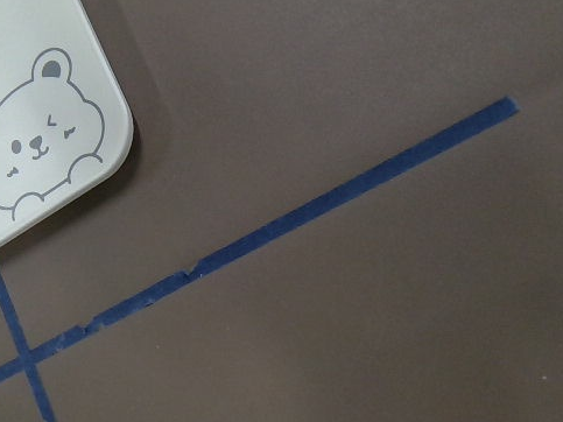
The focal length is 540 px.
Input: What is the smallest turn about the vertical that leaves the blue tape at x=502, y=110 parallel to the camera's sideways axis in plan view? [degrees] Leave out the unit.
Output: 26
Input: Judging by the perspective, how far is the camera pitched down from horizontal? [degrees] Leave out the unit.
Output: 74
